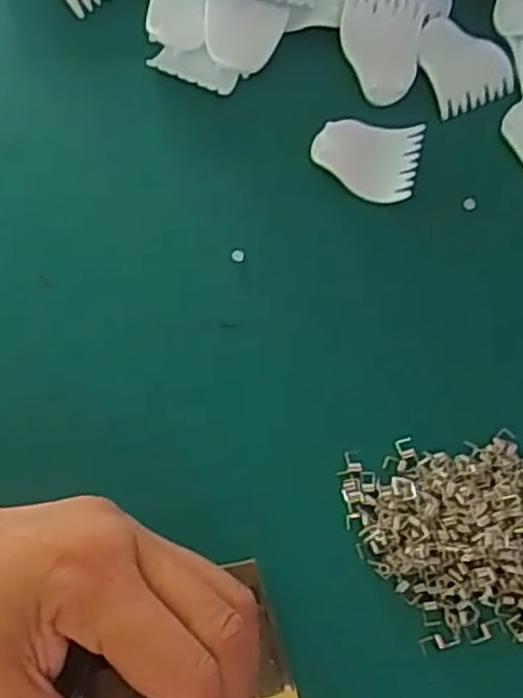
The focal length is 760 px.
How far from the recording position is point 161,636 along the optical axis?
0.198m

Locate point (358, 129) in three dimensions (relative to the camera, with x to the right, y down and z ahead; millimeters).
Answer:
(43, -99, 365)

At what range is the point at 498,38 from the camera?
39.1 cm

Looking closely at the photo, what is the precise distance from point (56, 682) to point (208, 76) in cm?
27.5

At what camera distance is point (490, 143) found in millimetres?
378

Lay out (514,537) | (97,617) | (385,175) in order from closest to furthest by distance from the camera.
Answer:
1. (97,617)
2. (514,537)
3. (385,175)

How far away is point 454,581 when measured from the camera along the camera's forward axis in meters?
0.283

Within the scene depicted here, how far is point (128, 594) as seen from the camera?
0.657ft

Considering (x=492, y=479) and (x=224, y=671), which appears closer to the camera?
(x=224, y=671)

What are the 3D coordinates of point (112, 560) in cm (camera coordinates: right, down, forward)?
(-4.1, 5.9, 20.5)

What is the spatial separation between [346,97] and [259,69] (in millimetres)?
44

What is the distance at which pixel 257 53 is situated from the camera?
38.1 cm

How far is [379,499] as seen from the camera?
294 mm

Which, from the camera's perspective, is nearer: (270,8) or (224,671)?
(224,671)

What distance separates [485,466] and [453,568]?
1.74 inches

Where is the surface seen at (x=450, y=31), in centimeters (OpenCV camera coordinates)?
(9.1, -15.3, 39.7)

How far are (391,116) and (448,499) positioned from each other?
0.184m

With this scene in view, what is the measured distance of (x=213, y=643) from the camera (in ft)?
0.668

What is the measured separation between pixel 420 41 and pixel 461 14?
0.100 feet

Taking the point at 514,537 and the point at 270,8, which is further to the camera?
the point at 270,8

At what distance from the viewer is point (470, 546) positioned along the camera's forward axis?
283 millimetres

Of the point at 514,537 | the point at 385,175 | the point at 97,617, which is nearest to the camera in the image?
the point at 97,617

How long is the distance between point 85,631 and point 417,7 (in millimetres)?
330
